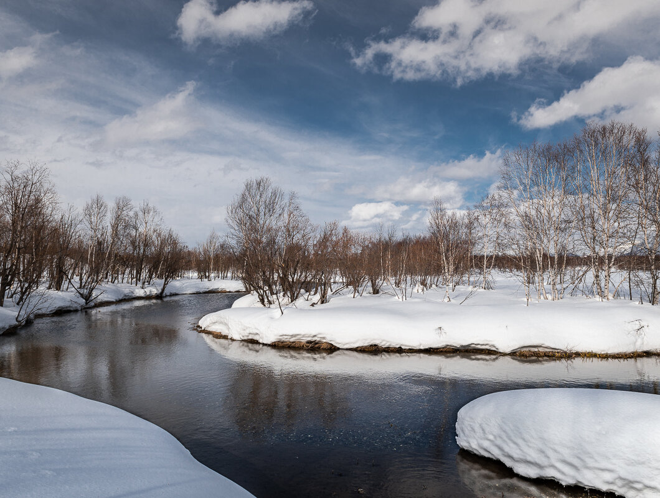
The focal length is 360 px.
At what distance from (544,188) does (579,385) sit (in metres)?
15.6

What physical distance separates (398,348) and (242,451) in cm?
1016

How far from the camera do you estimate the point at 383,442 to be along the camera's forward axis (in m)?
7.86

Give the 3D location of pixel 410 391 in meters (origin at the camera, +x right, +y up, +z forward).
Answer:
(2.48, -4.40, 11.04)

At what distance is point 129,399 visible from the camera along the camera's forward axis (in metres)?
10.3

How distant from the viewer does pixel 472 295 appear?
25.1m

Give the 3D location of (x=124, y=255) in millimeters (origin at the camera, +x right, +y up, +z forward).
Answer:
(-27931, -848, 48938)

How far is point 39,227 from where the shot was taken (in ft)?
84.7

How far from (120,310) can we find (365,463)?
1162 inches

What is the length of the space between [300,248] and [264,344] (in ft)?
29.8

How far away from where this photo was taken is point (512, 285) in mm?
39188

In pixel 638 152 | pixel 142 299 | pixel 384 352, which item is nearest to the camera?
pixel 384 352

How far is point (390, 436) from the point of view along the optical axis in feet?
26.7

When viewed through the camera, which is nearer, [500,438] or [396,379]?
[500,438]

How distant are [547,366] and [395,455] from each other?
31.5 ft

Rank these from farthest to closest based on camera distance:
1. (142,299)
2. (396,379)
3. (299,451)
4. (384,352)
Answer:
(142,299) > (384,352) > (396,379) > (299,451)

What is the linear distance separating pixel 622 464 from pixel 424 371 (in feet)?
26.3

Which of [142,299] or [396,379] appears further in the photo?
[142,299]

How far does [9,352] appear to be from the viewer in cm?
1555

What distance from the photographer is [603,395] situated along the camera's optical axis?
257 inches

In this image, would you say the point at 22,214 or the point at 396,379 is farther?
the point at 22,214

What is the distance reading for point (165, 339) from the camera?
18.9m

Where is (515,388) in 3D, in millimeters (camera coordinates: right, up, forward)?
(5761, -4338, 11180)
